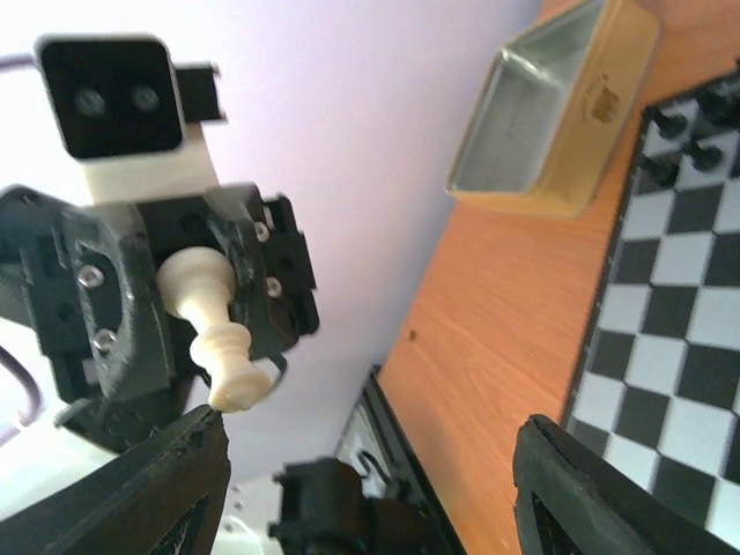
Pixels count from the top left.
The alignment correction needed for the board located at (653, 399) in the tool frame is 6.2 in right and 4.2 in down.
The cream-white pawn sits 2.2 in from the gripper's fingertips.
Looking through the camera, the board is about 10.0 in away.
